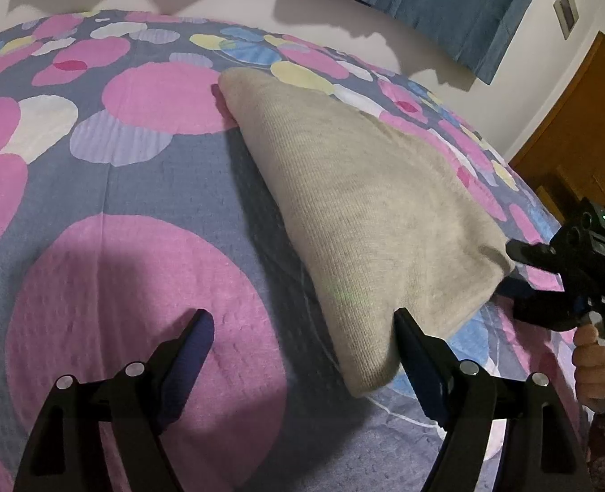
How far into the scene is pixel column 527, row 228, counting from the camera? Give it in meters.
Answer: 0.378
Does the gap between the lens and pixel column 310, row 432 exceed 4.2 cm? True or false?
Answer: True
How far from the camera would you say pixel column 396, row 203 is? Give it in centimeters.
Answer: 14.6
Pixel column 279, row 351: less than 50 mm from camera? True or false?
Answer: False
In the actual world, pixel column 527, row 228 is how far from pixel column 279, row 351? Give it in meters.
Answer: 0.505
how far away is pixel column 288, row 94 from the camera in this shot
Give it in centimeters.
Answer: 18.6
